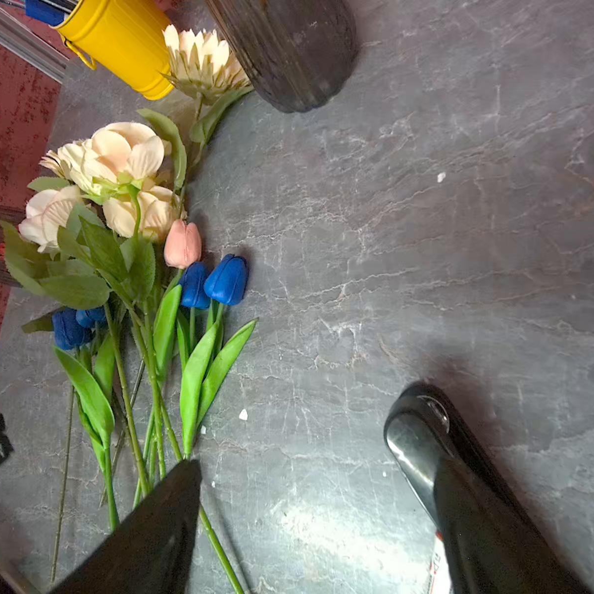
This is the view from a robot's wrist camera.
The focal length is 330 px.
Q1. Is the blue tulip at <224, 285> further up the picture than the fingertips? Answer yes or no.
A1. Yes.

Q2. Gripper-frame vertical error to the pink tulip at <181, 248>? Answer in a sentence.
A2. The TCP, moving up or down in gripper coordinates to center on the pink tulip at <181, 248>, needs to go 0.024 meters down.

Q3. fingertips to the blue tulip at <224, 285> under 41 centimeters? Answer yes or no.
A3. yes

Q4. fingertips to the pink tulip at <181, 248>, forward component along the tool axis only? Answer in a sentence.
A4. Counting only the direction the gripper points, the pink tulip at <181, 248> is ahead of the jaw tips by 0.245 meters.

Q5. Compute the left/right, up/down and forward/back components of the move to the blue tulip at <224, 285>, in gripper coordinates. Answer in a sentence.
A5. The hand-frame displacement from the fingertips to the blue tulip at <224, 285> is 0.079 meters left, 0.039 meters down and 0.200 meters forward.

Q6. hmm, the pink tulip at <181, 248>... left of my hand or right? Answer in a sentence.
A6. Relative to my fingers, the pink tulip at <181, 248> is on my left.

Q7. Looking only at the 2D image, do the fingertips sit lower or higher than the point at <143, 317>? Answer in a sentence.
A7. In the 2D image, the fingertips appear lower than the point at <143, 317>.

